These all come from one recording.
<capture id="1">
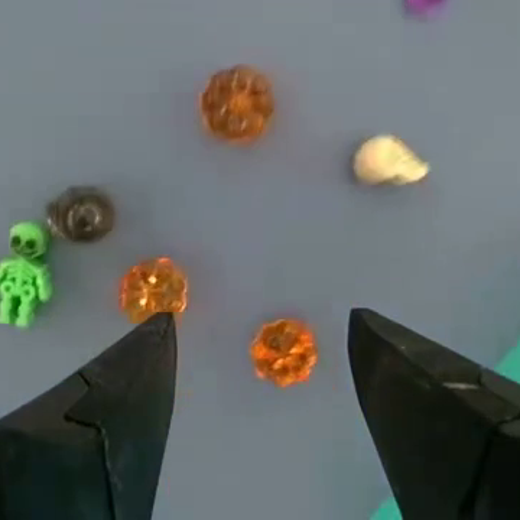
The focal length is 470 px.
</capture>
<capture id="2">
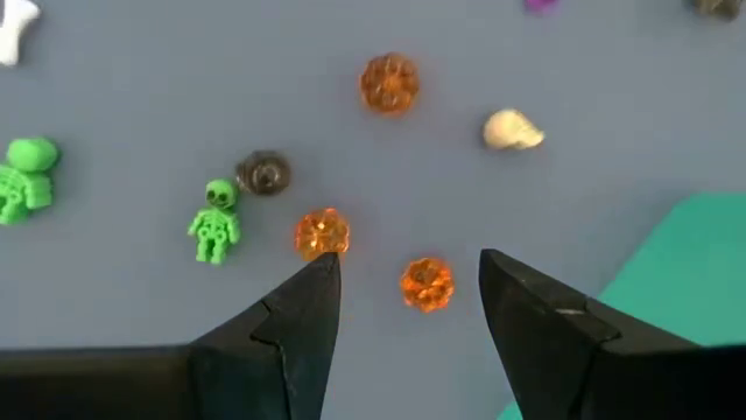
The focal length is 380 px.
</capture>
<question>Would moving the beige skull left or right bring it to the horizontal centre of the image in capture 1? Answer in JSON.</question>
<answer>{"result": "left"}</answer>
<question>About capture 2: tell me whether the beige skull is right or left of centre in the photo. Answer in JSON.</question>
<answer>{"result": "right"}</answer>
